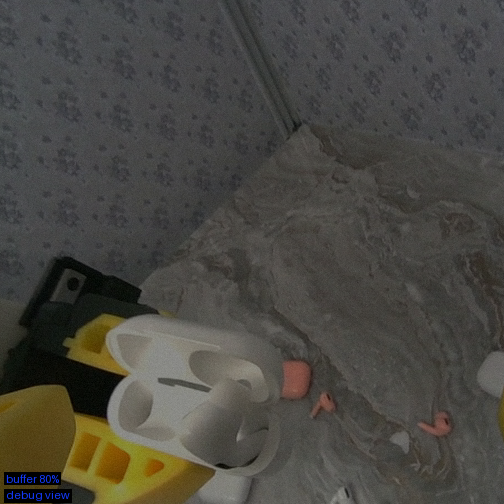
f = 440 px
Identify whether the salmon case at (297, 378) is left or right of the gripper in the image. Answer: right
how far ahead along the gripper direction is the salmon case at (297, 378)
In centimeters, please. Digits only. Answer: 31.4
